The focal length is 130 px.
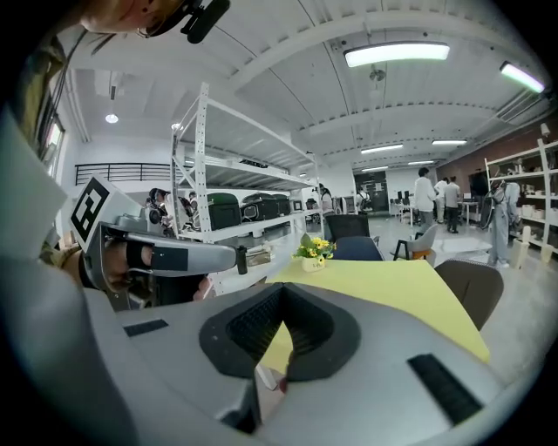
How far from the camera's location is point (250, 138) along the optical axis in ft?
3.992

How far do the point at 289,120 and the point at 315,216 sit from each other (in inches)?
155.94

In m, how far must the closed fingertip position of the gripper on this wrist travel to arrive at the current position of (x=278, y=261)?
1.097

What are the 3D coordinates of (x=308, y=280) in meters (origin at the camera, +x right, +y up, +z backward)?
(0.126, -0.295, -0.593)

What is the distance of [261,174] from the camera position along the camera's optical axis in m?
1.050

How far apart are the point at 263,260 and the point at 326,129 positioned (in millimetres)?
3002

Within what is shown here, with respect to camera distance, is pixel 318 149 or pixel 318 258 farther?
pixel 318 149

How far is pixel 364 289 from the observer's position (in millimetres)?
445

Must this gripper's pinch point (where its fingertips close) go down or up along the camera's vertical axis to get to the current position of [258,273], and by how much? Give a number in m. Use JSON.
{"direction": "down", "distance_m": 0.355}

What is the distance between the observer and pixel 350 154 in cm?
442.1

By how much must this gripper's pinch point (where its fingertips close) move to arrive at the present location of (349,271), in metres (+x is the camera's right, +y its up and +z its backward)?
(0.352, -0.213, -0.503)

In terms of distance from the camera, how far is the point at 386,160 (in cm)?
449.0

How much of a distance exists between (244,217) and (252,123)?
32.80 inches

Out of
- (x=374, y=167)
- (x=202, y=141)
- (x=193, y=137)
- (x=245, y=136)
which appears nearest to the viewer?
(x=202, y=141)

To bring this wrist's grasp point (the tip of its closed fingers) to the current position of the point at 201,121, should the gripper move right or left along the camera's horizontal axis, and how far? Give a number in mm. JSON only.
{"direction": "left", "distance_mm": 466}

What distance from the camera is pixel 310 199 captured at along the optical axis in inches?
225.95

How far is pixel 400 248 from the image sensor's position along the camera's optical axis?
3.918 ft

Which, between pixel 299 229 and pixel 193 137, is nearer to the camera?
pixel 193 137

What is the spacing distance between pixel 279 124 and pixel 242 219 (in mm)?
2212

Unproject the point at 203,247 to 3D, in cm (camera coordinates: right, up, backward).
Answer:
(-7.0, -2.5, -10.6)

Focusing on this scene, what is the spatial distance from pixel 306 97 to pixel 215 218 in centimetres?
245.8

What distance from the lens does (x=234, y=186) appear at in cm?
148.9

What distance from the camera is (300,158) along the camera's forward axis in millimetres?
1931

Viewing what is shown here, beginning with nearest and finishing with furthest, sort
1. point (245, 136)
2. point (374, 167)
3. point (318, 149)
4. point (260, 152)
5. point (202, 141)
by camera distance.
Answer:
point (202, 141)
point (245, 136)
point (260, 152)
point (318, 149)
point (374, 167)

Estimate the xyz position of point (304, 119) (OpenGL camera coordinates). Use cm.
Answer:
(49.1, 217.0, -243.2)

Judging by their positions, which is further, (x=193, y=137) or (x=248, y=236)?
(x=248, y=236)

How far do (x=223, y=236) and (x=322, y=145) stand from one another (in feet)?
13.678
